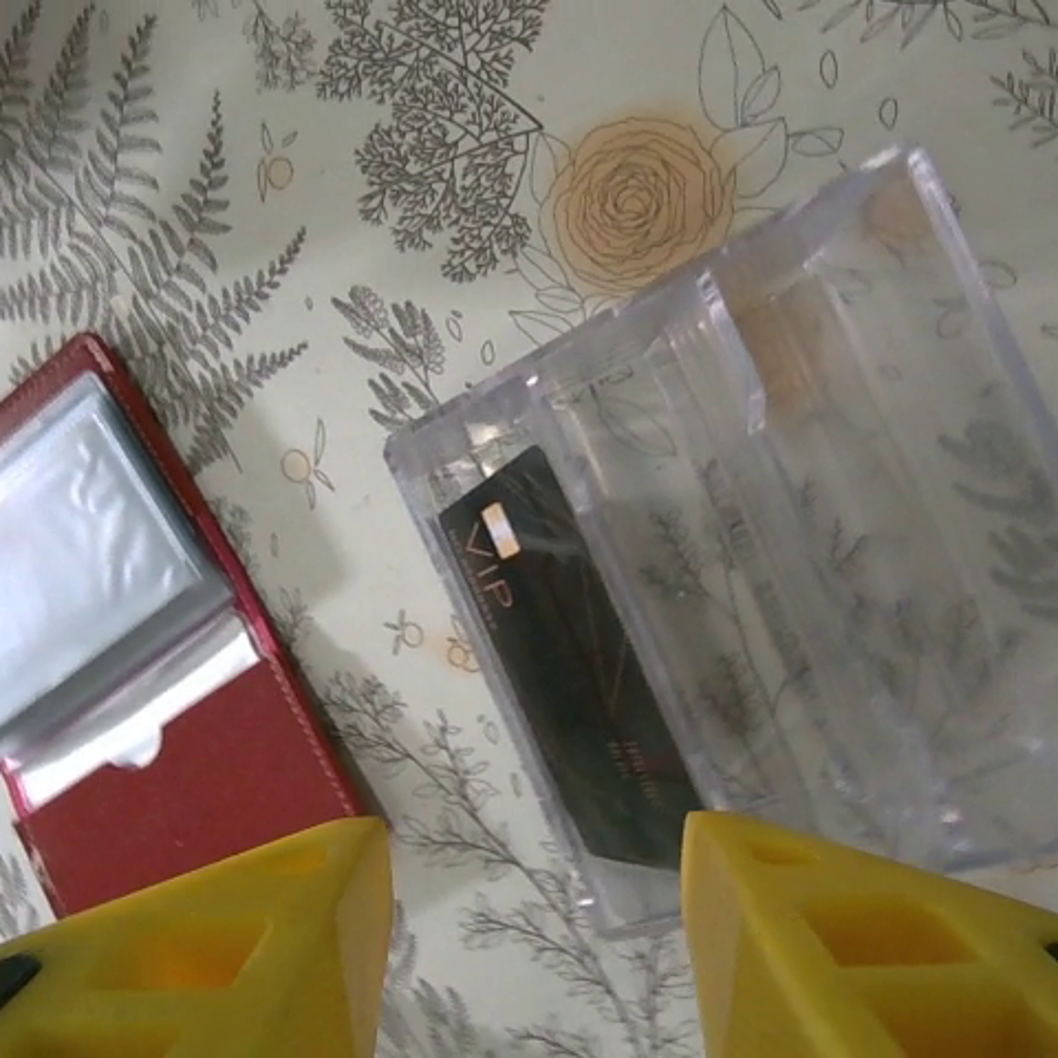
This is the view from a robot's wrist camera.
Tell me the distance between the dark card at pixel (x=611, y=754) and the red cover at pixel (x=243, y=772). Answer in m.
0.107
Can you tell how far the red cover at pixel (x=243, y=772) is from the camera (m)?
0.222
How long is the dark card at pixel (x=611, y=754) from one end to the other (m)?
0.084
